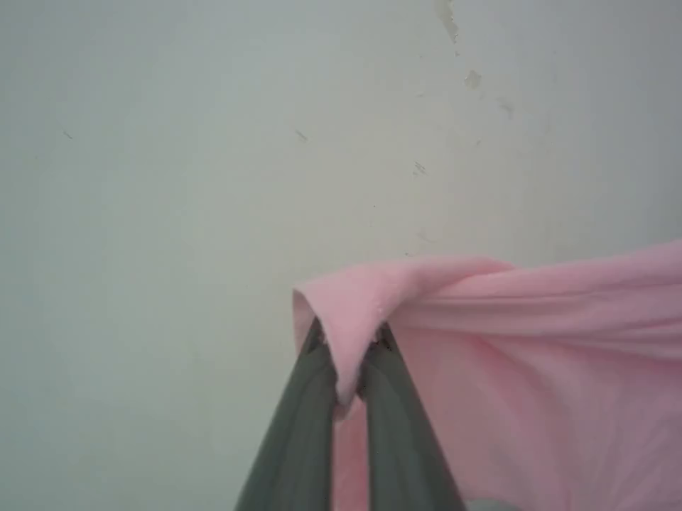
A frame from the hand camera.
> how far away is point column 40, row 267 from point column 256, row 297
Answer in cm.
19.6 cm
> Guess how far point column 384, row 104 is from the lens. Answer in cm.
34.6 cm
> What is the depth value of point column 597, row 74 (cm)?
36.2 cm
> Point column 323, row 225 — depth (cm)?
35.0 cm
> How far from the camera would you say point column 276, row 133 is (cm)?
33.8 cm
